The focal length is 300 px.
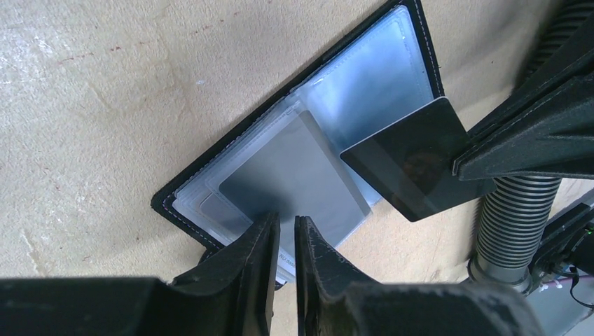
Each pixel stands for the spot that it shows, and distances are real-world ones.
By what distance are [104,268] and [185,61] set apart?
0.332 ft

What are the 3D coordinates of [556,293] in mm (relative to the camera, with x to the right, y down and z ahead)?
(438, 213, 512)

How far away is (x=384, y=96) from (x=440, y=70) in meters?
0.050

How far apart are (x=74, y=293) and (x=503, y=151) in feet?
0.518

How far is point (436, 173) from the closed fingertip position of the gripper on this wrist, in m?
0.081

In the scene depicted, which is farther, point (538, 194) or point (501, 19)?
point (538, 194)

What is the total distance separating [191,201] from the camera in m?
0.134

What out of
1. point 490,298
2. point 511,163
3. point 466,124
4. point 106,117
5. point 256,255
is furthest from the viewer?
point 466,124

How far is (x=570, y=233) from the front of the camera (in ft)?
1.339

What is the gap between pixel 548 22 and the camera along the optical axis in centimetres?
20.5

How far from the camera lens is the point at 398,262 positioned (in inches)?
10.14

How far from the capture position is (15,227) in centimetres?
11.4

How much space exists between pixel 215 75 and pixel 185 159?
38 mm

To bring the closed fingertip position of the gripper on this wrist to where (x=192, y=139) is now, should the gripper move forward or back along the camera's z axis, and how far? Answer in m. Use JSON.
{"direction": "back", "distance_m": 0.018}

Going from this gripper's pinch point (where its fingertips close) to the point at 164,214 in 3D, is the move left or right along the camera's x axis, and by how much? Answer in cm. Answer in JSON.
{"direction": "left", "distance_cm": 5.4}

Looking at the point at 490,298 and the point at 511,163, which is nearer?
the point at 490,298

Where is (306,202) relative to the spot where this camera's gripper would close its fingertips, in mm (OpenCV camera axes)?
(10, -7, 11)

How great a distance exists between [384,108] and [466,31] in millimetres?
73

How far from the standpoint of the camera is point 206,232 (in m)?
0.145

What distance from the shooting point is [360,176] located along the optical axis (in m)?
0.162

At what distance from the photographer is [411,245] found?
0.835 ft

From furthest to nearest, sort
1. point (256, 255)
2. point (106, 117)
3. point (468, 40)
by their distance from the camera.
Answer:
point (468, 40) → point (106, 117) → point (256, 255)

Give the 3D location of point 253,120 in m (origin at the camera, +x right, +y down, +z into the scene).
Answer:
(-0.022, -0.023, 0.140)

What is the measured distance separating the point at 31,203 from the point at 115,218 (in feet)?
0.093

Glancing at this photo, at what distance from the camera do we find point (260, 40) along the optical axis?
0.411ft

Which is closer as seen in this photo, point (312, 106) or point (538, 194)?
point (312, 106)

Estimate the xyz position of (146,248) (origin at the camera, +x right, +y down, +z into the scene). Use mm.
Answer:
(-73, 38, 143)
